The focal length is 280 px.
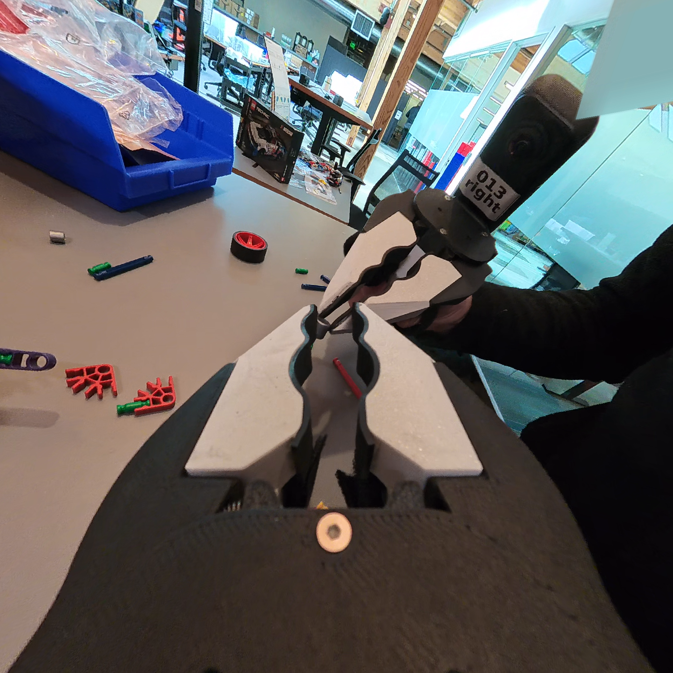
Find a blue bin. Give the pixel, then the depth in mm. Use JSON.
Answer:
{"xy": [109, 156], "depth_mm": 270}

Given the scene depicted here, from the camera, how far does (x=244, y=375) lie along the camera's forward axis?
0.09 m

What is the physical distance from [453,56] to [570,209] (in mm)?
4369

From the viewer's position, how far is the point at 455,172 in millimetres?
4340

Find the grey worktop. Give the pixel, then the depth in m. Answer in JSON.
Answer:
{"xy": [182, 309], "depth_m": 0.259}

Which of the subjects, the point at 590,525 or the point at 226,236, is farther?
the point at 226,236

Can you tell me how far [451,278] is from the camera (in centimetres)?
18.7

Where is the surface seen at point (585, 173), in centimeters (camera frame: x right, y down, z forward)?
(201.8, -131.9, 228.8)

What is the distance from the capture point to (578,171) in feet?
7.69

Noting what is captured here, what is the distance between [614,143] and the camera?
2.13 m

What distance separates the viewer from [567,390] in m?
2.59

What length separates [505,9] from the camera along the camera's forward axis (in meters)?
3.67

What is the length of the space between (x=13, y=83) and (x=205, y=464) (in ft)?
1.33

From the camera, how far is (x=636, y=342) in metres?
0.30

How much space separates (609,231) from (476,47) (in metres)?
4.10

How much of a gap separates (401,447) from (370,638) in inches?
1.35

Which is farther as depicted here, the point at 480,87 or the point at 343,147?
the point at 480,87

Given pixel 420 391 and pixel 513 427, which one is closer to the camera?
pixel 420 391

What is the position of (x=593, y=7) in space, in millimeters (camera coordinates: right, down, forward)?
(2288, -2931, 2513)
